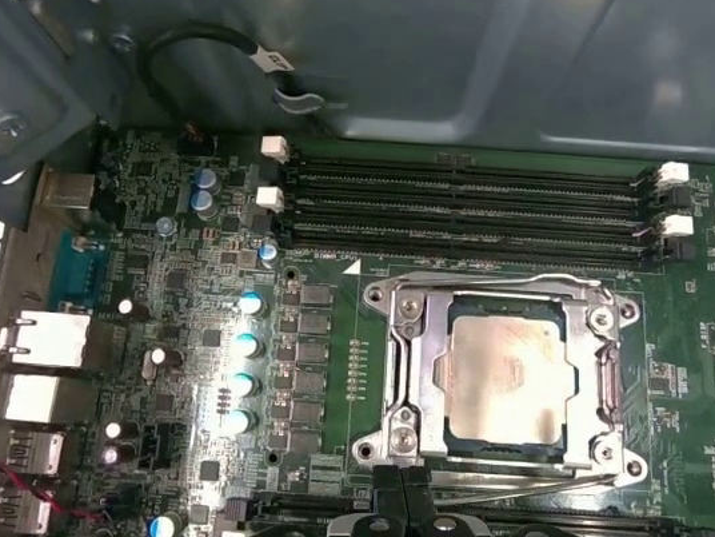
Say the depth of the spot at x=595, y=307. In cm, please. 18.9 cm
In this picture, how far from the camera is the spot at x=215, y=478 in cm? 18.0 cm
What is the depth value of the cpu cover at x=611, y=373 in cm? 18.2 cm
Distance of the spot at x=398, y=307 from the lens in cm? 19.1 cm
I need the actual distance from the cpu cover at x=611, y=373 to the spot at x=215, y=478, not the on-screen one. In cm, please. 14.2 cm
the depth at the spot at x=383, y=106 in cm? 19.9 cm
